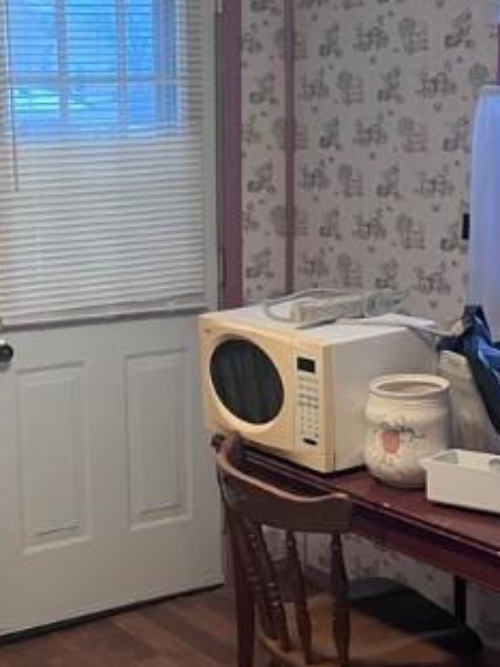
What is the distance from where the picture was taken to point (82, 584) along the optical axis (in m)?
4.10

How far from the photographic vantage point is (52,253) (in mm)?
3922

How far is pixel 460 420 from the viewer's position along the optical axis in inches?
117

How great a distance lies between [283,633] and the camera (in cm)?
287

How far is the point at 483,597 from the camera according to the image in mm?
3773

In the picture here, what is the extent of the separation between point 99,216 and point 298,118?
74 centimetres

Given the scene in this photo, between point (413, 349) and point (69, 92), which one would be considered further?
point (69, 92)

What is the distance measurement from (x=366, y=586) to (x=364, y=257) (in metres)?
1.22

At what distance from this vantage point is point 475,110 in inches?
141

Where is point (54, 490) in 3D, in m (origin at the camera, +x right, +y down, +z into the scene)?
(-0.60, 0.48, 4.01)

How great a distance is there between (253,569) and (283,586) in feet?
1.07

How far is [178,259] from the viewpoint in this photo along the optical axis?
4171 mm

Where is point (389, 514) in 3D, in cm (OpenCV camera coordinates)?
(29, 37, 276)

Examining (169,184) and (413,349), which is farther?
(169,184)

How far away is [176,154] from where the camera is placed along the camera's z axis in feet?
13.5

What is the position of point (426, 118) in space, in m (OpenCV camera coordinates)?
(0.49, -0.60, 3.79)

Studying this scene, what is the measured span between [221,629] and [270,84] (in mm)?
1708

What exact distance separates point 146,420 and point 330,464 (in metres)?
1.28

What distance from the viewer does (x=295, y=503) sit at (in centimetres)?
269

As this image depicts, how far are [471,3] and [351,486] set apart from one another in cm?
143

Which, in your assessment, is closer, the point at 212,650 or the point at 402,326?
the point at 402,326
